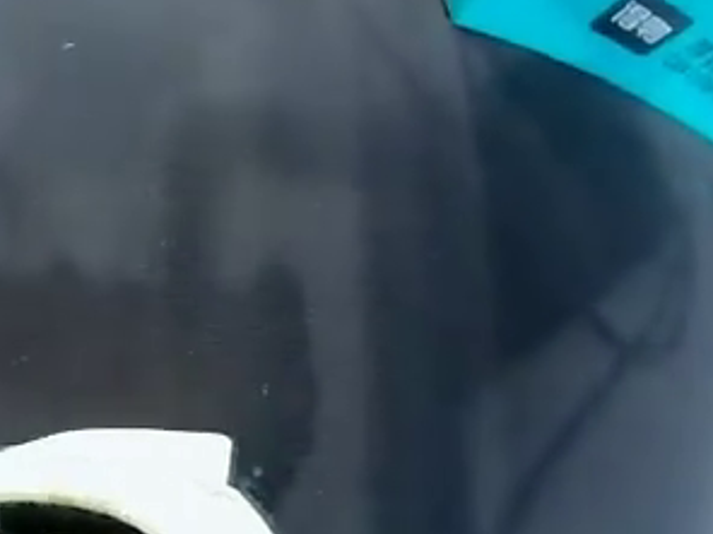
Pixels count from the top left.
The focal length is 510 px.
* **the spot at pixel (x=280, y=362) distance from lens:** 208 millimeters
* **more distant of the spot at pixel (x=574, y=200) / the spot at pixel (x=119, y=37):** The spot at pixel (x=574, y=200)
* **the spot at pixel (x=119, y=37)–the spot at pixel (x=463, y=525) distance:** 298 millimeters
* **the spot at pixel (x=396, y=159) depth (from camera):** 251 millimeters
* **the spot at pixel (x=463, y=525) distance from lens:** 217 millimeters
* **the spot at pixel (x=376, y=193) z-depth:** 242 millimeters
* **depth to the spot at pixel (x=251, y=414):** 198 millimeters
